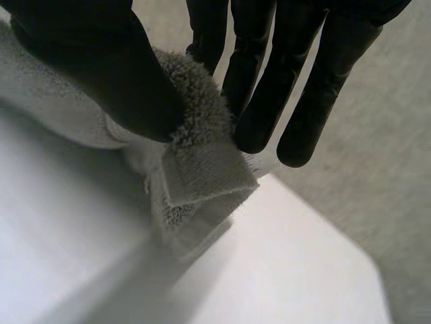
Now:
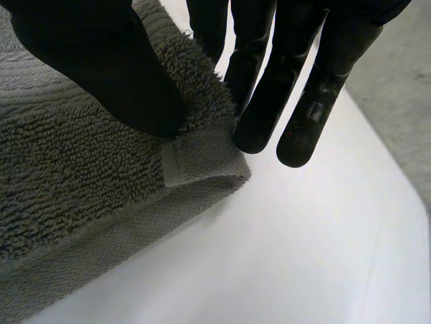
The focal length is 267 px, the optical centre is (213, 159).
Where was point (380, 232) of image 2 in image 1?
[339, 292]
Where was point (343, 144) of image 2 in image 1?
[292, 227]
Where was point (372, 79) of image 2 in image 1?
[298, 173]
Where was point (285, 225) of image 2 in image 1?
[262, 305]
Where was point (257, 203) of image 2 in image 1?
[238, 294]
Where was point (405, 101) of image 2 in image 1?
[325, 184]
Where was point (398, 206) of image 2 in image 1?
[349, 266]
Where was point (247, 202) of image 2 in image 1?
[231, 294]
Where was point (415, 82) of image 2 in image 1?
[326, 170]
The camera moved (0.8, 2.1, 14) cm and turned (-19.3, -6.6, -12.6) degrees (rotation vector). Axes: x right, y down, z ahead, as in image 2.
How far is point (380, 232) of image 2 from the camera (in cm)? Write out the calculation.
Match in image 1: (339, 292)
Lens distortion: small
Without the rotation = (339, 292) rotated by (19.3, 6.6, 12.6) degrees = (340, 222)
Parallax in x = 340 - 380 = -40 px
Pixels from centre = 340 - 213 = 127 px
Depth = (focal length · move right - pixels from centre · move ahead) / parallax = (267 · 0.8 - 127 · 14) / (-40) = (213.6 - 1778) / (-40) = -1564.4 / (-40) = 39.1 cm
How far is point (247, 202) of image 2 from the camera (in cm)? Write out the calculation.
Match in image 1: (231, 294)
Lens distortion: small
Without the rotation = (231, 294) rotated by (19.3, 6.6, 12.6) degrees = (241, 199)
Parallax in x = 241 - 247 = -6 px, too small to triangulate
Depth by eye ≈ 27.1 cm
